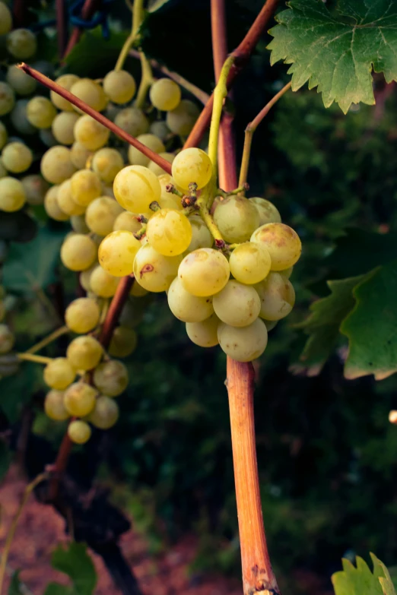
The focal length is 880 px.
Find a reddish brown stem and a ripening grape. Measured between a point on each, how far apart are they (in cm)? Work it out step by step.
Reddish brown stem: at (96, 115), depth ≈ 27.7 cm
Ripening grape: at (243, 340), depth ≈ 26.5 cm
Offset across the image ≈ 8.4 cm
Depth offset = 27.7 − 26.5 = 1.2 cm
Distance = √(offset across the image² + depth offset²) = √(8.4² + 1.2²) = 8.5 cm
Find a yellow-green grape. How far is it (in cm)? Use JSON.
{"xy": [279, 245], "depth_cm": 27.0}
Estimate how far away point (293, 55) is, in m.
0.302
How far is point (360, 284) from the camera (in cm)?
35.3
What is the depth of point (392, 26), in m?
0.302
